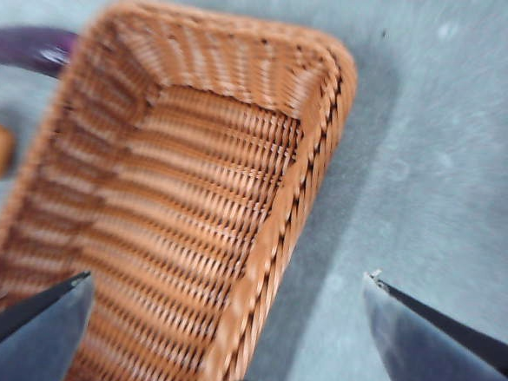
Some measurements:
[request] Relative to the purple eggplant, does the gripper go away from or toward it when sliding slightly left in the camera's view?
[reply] toward
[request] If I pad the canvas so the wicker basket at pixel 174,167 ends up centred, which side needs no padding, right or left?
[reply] right
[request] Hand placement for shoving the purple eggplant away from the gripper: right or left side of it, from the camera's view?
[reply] right
